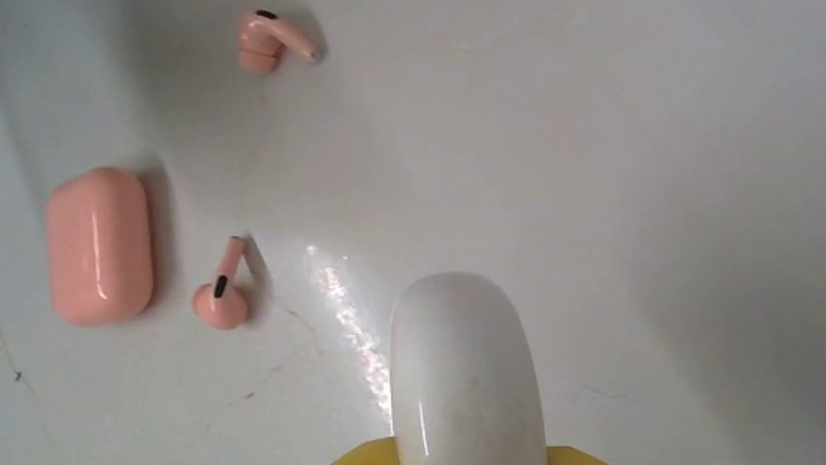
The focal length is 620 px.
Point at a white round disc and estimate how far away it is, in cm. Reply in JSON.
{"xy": [463, 418], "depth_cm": 7.6}
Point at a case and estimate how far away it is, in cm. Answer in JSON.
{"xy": [100, 243], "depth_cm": 22.5}
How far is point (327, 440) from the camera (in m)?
0.20
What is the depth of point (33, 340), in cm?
26.7
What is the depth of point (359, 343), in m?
0.20
